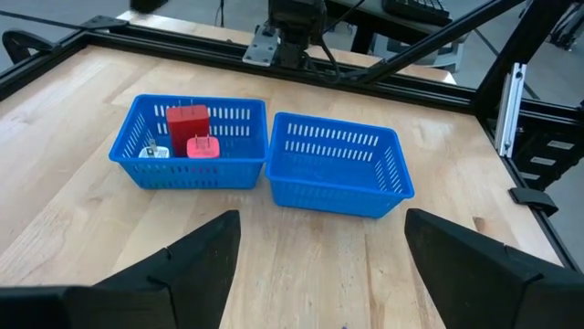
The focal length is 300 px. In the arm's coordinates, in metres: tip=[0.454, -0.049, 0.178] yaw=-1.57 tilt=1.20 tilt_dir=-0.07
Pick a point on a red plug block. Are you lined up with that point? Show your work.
Red plug block: at (187, 118)
Where the gripper would land, going straight down: below the picture
Offset right in the picture ≈ -0.113 m
Offset up in the picture ≈ 0.212 m
Picture right, in the arm's axes = (cos(yaw), sin(yaw)) = (cos(-1.57), sin(-1.57)) = (0.001, -1.000)
Picture up, in the arm's axes = (-sin(yaw), cos(yaw)) = (1.000, 0.001)
Move = offset right × picture right + offset up × picture up = -0.113 × (0.001, -1.000) + 0.212 × (1.000, 0.001) = (0.212, 0.113) m
New position = tip + move = (0.454, -0.049) + (0.212, 0.113) = (0.666, 0.064) m
Distance to move = √(0.212² + 0.113²) = 0.240 m
Lined up (within 0.02 m)? 0.240 ≥ 0.02, so no
